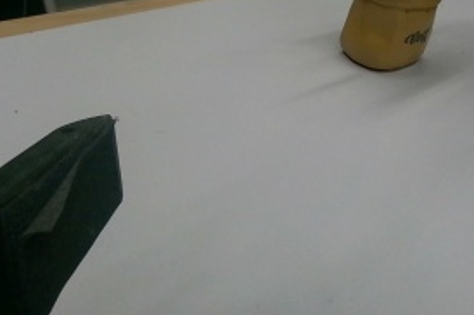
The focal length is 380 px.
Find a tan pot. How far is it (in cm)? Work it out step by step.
Position in the image: (386, 28)
Endpoints: (353, 3), (432, 30)
Apparent size = √((432 - 353)² + (30 - 3)²) = 83 px
Real size ≈ 7.4 cm
Depth = focal length × real size / apparent size = 380 × 7.4 / 83 = 33.9 cm
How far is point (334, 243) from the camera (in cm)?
19.1
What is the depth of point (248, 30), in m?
0.405
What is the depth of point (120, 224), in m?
0.191
